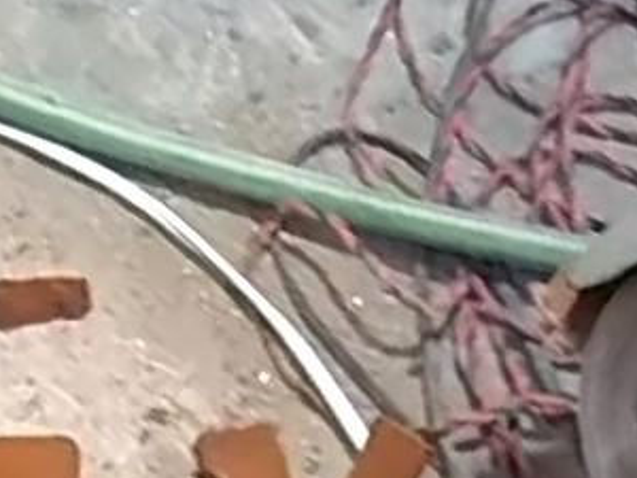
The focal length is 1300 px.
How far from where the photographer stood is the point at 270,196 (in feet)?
1.923

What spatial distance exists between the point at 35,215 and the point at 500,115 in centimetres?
22.9

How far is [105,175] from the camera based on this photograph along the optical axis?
0.594 metres

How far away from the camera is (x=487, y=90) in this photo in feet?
2.085

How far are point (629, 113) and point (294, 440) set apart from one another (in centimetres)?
22.9

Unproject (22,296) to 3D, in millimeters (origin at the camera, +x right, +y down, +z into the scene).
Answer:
(-128, 25, 561)

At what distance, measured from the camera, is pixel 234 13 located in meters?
0.645

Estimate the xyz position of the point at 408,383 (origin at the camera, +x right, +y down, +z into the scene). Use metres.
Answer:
(0.039, 0.063, 0.578)

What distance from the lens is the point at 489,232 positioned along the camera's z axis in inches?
22.45

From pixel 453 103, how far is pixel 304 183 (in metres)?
0.100

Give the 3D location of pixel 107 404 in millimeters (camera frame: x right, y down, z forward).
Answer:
(-91, 71, 564)

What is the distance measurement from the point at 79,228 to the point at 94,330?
0.049 meters

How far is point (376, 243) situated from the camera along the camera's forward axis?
23.35 inches

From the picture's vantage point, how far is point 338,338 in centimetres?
58.0

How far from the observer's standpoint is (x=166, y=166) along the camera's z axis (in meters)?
0.589

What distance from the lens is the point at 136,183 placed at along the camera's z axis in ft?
1.944

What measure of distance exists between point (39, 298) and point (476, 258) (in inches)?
7.64
